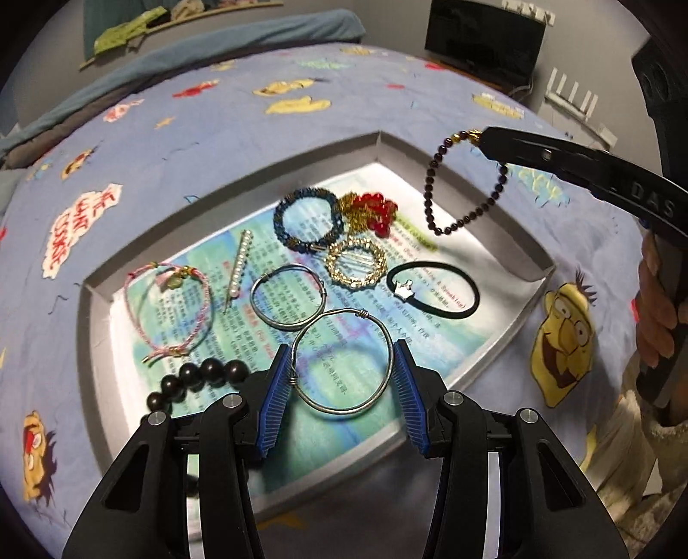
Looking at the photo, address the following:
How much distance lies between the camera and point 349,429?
119 millimetres

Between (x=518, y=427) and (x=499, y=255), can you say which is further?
(x=499, y=255)

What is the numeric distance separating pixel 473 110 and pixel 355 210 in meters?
0.402

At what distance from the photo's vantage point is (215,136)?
28.5cm

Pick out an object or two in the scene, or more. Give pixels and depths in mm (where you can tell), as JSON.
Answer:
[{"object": "black hair tie", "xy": [432, 290]}, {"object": "pearl bar", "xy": [239, 269], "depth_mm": 169}, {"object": "dark-red beaded bracelet", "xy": [462, 185]}, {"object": "blue cartoon-print bedspread", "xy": [181, 129], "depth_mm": 312}, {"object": "blue beaded bracelet", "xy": [308, 217]}, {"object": "pink cord bracelet", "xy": [170, 310]}]

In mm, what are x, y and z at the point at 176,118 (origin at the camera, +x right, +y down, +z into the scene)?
(-313, -309, 346)

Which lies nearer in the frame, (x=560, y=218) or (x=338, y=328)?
(x=338, y=328)

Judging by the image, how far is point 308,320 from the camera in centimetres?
15.3

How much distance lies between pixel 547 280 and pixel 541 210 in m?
0.160

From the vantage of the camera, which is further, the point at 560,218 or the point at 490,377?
the point at 560,218

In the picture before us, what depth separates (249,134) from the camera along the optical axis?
283 mm

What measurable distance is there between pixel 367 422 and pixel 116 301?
20.6cm

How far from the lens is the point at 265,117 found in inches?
12.26

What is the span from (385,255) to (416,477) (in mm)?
143

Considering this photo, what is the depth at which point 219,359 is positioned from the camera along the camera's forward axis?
139 mm

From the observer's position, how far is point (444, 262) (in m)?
0.176

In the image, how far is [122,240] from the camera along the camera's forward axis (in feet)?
0.622

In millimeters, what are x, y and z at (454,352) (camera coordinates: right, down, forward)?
(64, 39, 140)
